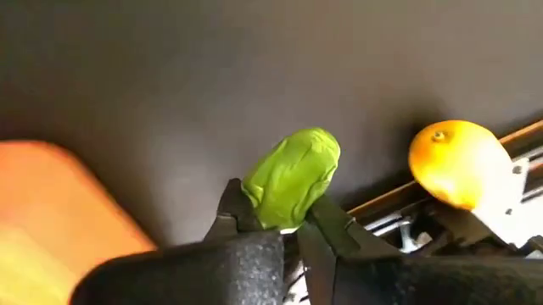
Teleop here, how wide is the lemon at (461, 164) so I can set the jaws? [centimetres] Somewhere near 6.1 cm.
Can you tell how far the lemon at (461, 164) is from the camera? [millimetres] Around 186 mm.
